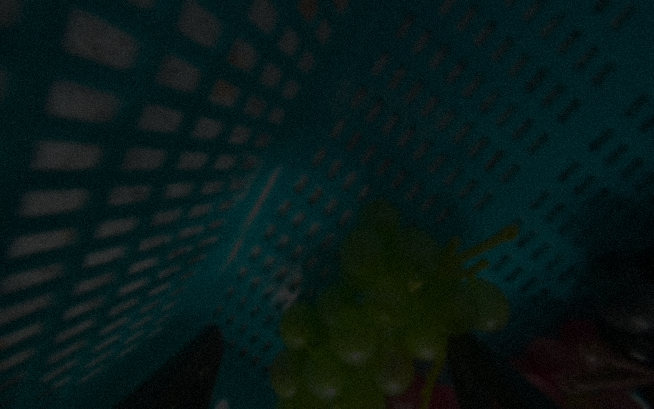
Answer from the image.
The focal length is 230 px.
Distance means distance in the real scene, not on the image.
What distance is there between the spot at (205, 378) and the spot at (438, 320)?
8.7 cm

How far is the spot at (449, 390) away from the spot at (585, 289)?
Just about 8.9 cm.

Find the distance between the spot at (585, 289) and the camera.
Close to 11.0 cm.

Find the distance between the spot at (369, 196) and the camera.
Looks like 11.1 cm.

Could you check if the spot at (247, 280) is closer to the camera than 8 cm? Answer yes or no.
No

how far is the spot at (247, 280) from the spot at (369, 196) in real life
Looks like 8.3 cm.

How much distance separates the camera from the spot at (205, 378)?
The camera is 8.4 cm from the spot at (205, 378).

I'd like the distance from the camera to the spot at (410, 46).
9.3 cm from the camera.

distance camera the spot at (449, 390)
Depth: 8.2 cm.

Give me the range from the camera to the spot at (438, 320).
Around 8.4 cm.

